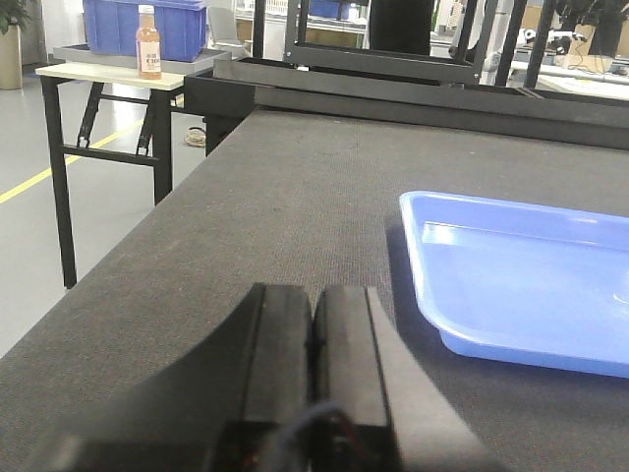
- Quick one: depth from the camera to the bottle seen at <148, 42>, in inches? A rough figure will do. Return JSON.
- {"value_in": 50}
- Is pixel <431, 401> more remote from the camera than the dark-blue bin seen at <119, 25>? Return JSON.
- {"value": false}
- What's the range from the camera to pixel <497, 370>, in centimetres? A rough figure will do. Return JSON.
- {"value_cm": 33}
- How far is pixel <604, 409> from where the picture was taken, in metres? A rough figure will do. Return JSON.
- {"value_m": 0.30}
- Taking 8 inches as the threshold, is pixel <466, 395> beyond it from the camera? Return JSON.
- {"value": true}
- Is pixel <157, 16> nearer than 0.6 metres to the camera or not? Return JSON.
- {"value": false}
